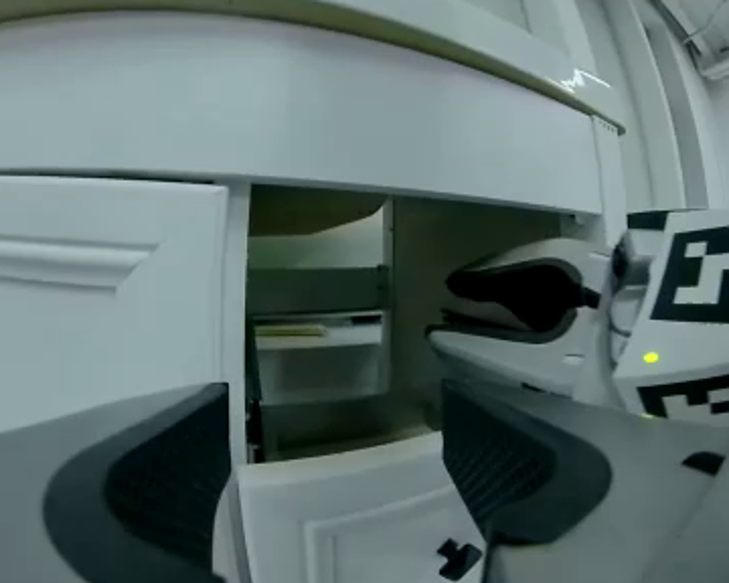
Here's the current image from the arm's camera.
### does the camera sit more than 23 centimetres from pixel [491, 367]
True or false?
false

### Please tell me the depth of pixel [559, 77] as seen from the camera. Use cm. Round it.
~18 centimetres

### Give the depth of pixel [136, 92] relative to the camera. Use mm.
~98 millimetres

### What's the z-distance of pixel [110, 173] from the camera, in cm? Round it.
~10 centimetres

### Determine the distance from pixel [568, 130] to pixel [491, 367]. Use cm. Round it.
~19 centimetres

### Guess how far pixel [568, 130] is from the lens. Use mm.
~197 millimetres

